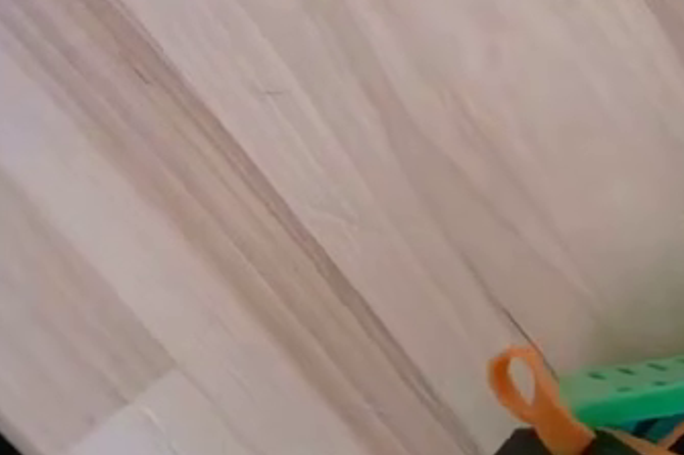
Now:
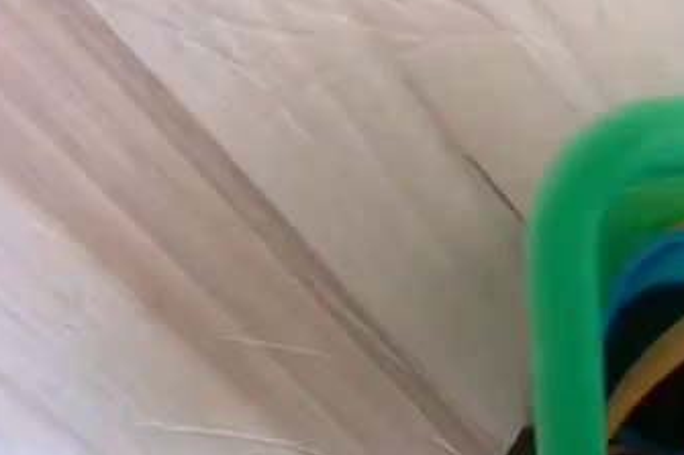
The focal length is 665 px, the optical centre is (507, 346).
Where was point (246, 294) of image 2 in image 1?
[368, 380]
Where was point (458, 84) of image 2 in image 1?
[496, 269]
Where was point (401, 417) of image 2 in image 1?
out of view
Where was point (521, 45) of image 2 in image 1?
[533, 249]
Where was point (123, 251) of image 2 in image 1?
[304, 353]
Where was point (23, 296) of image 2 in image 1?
[248, 375]
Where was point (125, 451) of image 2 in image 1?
out of view
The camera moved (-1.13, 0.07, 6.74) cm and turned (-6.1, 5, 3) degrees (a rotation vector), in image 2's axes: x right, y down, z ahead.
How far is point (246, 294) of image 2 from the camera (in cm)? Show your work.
Same point in image 1: (368, 380)
Lens distortion: small
With the camera's turn undone = (368, 380) rotated by (6.1, -5, -3) degrees = (306, 318)
Disparity in x = 306 - 246 = 60 px
Pixels from centre = 306 - 507 = -201 px
Depth = (focal length * move right - pixels from centre * move ahead) / disparity = (665 * (-1.13) - (-201) * 6.74) / 60 = (-751.45 - (-1354.74)) / 60 = 603.29 / 60 = 10.1 cm
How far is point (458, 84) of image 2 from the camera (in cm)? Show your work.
Same point in image 1: (496, 269)
Lens distortion: small
With the camera's turn undone = (496, 269) rotated by (6.1, -5, -3) degrees = (431, 198)
Disparity in y = 198 - 84 = 114 px
Pixels from centre = 198 - 346 = -148 px
Depth = (focal length * move down - pixels from centre * move ahead) / disparity = (665 * 0.07 - (-148) * 6.74) / 114 = (46.55 - (-997.52)) / 114 = 1044.07 / 114 = 9.2 cm
